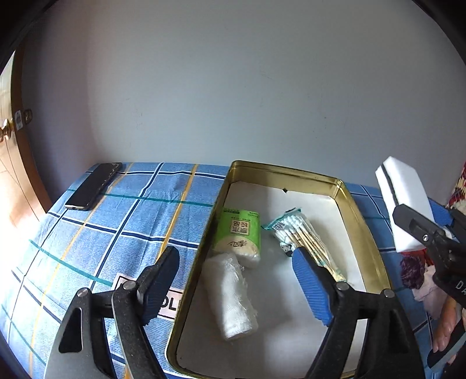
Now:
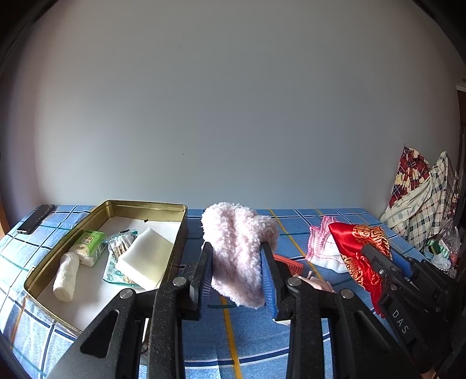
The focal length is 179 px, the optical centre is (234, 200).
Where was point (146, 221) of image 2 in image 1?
[285, 190]
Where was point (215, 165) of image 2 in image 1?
[351, 136]
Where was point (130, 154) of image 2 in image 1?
[259, 103]
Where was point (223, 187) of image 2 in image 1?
[352, 160]
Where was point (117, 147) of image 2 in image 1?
[240, 92]
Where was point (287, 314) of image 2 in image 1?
on the gripper
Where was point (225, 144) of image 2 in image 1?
[364, 117]
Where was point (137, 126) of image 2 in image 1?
[274, 72]
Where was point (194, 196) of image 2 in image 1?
[324, 164]
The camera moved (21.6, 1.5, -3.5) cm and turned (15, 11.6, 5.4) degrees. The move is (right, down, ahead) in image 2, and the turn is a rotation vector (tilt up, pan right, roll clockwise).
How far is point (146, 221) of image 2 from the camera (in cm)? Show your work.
Match in image 1: (285, 190)
Lens distortion: too large to triangulate
Estimated depth ≈ 34.8 cm
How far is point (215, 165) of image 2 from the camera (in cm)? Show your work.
Match in image 1: (351, 136)
Lens distortion: too large to triangulate
Estimated depth ≈ 41.3 cm
